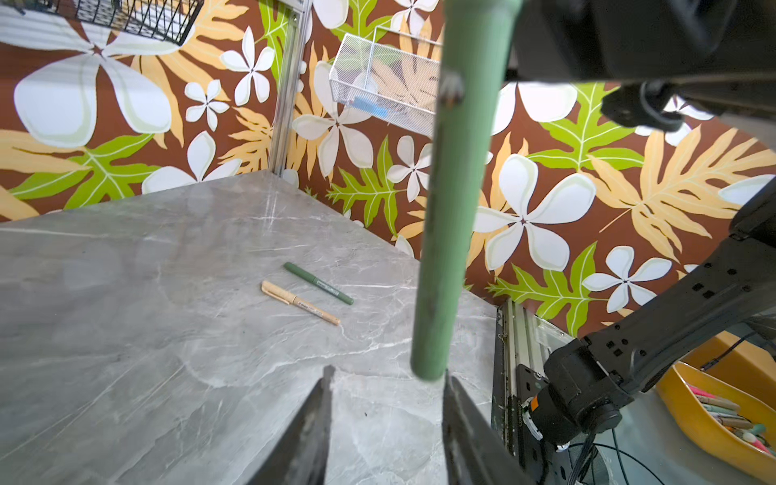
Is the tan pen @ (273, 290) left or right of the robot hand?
left
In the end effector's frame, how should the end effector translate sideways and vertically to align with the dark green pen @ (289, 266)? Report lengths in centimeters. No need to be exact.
left by 17 centimetres / down by 17 centimetres
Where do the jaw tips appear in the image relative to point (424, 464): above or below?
above
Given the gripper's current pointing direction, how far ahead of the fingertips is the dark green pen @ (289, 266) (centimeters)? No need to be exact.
about 35 centimetres
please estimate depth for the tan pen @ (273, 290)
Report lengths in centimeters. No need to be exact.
about 43 centimetres
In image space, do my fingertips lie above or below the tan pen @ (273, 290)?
below
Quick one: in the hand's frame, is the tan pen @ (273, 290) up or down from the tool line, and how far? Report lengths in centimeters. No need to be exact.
down by 17 centimetres
